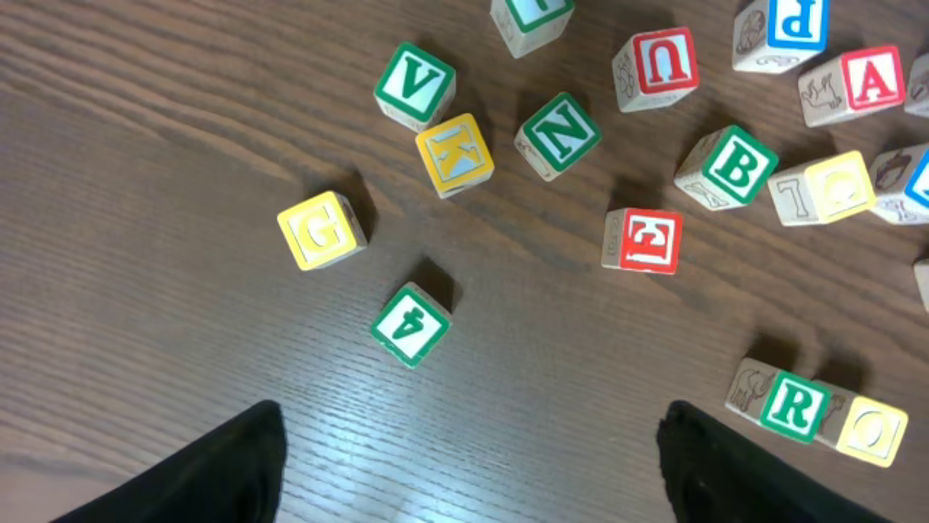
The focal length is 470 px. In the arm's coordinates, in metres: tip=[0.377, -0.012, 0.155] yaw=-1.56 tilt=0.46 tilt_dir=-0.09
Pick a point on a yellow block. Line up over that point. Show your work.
Yellow block: at (876, 422)
Spot straight below the gripper: (452, 332)
Offset right in the picture: about 0.215 m
Offset up in the picture: about -0.044 m
Picture right, in the arm's axes = (cos(yaw), sin(yaw)) = (cos(-1.56), sin(-1.56)) = (0.011, -1.000)
Picture up, in the arm's axes = (-sin(yaw), cos(yaw)) = (1.000, 0.011)
Move = offset right * picture right + offset up * picture up = 0.215 * (0.011, -1.000) + (-0.044) * (1.000, 0.011) = (-0.042, -0.215) m
New position = tip + move = (0.377, -0.012) + (-0.042, -0.215) = (0.335, -0.227) m
Length of the move = sqrt((-0.042)^2 + (-0.215)^2) = 0.219 m
Lined up before moving (within 0.02 m)? 0.219 >= 0.02, so no
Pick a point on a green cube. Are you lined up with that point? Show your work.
Green cube: at (411, 326)
Spot straight below the gripper: (452, 332)
Offset right in the picture: about -0.020 m
Offset up in the picture: about 0.003 m
Picture right, in the arm's axes = (cos(yaw), sin(yaw)) = (cos(-1.56), sin(-1.56)) = (0.011, -1.000)
Picture up, in the arm's axes = (-sin(yaw), cos(yaw)) = (1.000, 0.011)
Move = offset right * picture right + offset up * picture up = -0.020 * (0.011, -1.000) + 0.003 * (1.000, 0.011) = (0.003, 0.020) m
New position = tip + move = (0.377, -0.012) + (0.003, 0.020) = (0.380, 0.008) m
Length of the move = sqrt(0.003^2 + 0.020^2) = 0.02022 m
Lined up (within 0.02 m)? 0.02022 >= 0.02, so no
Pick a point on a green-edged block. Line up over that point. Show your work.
Green-edged block: at (799, 398)
Spot straight below the gripper: (452, 332)
Offset right in the picture: about 0.176 m
Offset up in the picture: about -0.033 m
Picture right, in the arm's axes = (cos(yaw), sin(yaw)) = (cos(-1.56), sin(-1.56)) = (0.011, -1.000)
Picture up, in the arm's axes = (-sin(yaw), cos(yaw)) = (1.000, 0.011)
Move = offset right * picture right + offset up * picture up = 0.176 * (0.011, -1.000) + (-0.033) * (1.000, 0.011) = (-0.031, -0.176) m
New position = tip + move = (0.377, -0.012) + (-0.031, -0.176) = (0.346, -0.188) m
Length of the move = sqrt((-0.031)^2 + (-0.176)^2) = 0.179 m
Lined up before moving (within 0.02 m)? 0.179 >= 0.02, so no
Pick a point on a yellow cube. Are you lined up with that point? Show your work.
Yellow cube: at (453, 147)
Spot straight below the gripper: (452, 332)
Offset right in the picture: about -0.001 m
Offset up in the picture: about 0.089 m
Picture right, in the arm's axes = (cos(yaw), sin(yaw)) = (cos(-1.56), sin(-1.56)) = (0.011, -1.000)
Picture up, in the arm's axes = (-sin(yaw), cos(yaw)) = (1.000, 0.011)
Move = offset right * picture right + offset up * picture up = -0.001 * (0.011, -1.000) + 0.089 * (1.000, 0.011) = (0.089, 0.002) m
New position = tip + move = (0.377, -0.012) + (0.089, 0.002) = (0.466, -0.010) m
Length of the move = sqrt(0.089^2 + 0.002^2) = 0.089 m
Lined up (within 0.02 m)? 0.089 >= 0.02, so no
